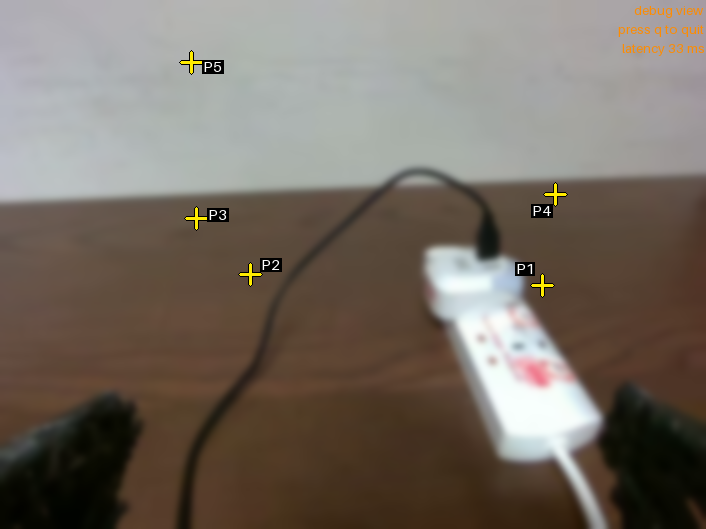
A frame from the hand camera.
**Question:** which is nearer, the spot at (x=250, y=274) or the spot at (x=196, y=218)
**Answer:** The spot at (x=250, y=274)

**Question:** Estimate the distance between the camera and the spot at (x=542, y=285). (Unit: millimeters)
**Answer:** ~431 millimeters

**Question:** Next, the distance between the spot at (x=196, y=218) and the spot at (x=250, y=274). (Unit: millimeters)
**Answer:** ~148 millimeters

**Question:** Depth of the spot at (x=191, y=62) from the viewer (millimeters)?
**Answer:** ~531 millimeters

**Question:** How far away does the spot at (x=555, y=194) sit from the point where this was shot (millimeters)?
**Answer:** ~606 millimeters

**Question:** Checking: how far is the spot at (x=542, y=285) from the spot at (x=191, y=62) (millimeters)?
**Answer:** ~440 millimeters

